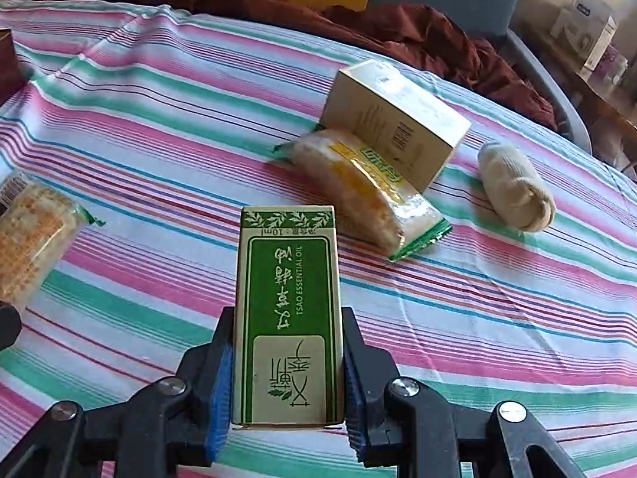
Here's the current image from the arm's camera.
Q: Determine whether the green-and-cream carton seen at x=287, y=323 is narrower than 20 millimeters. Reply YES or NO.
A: NO
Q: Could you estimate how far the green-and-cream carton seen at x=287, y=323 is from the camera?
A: 10.1 centimeters
